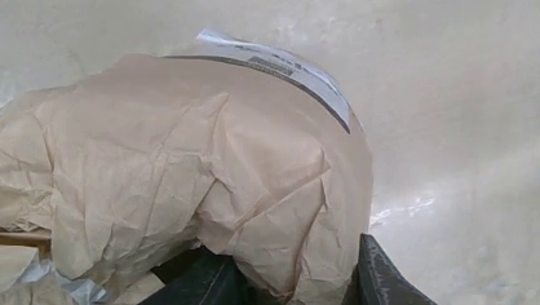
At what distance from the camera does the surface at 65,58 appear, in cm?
27.2

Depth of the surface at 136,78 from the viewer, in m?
0.128

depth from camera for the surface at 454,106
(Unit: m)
0.322

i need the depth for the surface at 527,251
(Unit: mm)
344

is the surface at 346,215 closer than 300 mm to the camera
yes

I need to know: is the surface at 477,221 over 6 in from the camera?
yes

